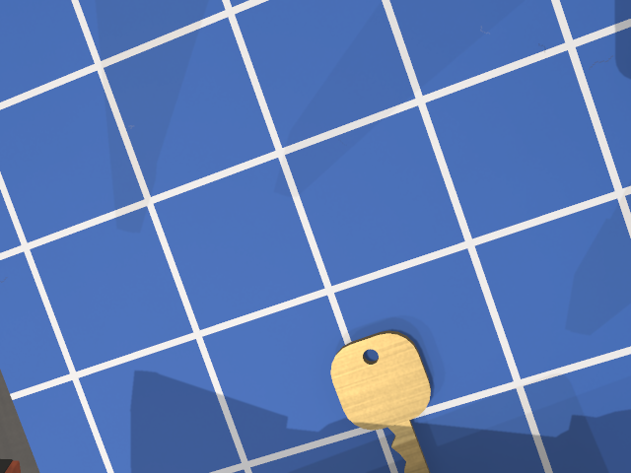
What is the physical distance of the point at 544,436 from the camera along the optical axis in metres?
0.175

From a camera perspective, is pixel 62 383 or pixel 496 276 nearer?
pixel 496 276

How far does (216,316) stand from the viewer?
0.186 meters

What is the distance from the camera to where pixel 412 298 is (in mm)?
177

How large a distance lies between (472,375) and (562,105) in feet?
0.229

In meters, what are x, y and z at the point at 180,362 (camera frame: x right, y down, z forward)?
(-0.036, 0.033, 0.188)

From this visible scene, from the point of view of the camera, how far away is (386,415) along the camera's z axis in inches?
7.00

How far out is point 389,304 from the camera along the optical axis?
178 mm

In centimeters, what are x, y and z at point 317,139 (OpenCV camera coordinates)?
(0.1, -2.4, 17.7)

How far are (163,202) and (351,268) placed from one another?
2.05 inches

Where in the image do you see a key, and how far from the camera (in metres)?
(385, 390), 0.177 metres

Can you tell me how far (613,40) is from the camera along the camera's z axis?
164 millimetres

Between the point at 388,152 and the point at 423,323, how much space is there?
44mm

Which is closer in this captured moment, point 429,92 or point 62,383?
point 429,92

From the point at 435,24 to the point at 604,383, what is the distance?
97mm

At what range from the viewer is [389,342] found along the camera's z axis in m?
0.176

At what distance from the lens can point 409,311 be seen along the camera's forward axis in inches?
6.99
